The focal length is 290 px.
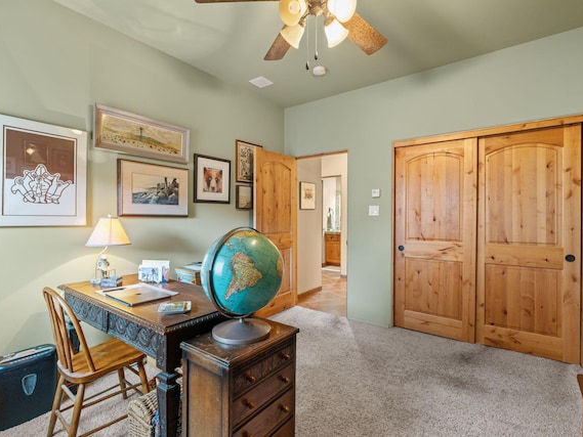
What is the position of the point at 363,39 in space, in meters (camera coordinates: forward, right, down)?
(1.92, 0.47, -1.17)

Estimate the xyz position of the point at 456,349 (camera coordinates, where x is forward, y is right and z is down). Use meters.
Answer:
(2.89, 1.62, 1.28)

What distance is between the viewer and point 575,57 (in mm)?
2536

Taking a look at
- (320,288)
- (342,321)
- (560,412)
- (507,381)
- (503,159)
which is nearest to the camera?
(560,412)

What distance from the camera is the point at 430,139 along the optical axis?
3225 mm

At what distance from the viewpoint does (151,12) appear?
2300mm

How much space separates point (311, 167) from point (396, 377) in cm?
356

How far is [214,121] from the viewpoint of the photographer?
3.39 metres

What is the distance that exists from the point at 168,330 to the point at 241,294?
383 millimetres

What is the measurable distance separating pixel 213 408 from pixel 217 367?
7.0 inches

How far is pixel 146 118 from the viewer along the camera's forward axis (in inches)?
107

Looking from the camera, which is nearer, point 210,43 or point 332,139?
point 210,43

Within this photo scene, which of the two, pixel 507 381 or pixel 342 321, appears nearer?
pixel 507 381

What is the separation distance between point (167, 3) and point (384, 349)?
11.5 feet

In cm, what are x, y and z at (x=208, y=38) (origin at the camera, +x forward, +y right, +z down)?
(264, -75, -162)

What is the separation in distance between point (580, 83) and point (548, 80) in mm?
221

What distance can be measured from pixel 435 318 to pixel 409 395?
4.35 feet

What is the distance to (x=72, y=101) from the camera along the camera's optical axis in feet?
7.45

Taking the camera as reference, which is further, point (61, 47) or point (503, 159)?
point (503, 159)

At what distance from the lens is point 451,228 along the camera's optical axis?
317 centimetres

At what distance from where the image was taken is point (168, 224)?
9.58 ft

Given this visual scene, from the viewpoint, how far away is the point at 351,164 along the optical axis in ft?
12.2

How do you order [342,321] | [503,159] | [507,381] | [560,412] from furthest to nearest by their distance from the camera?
[342,321], [503,159], [507,381], [560,412]
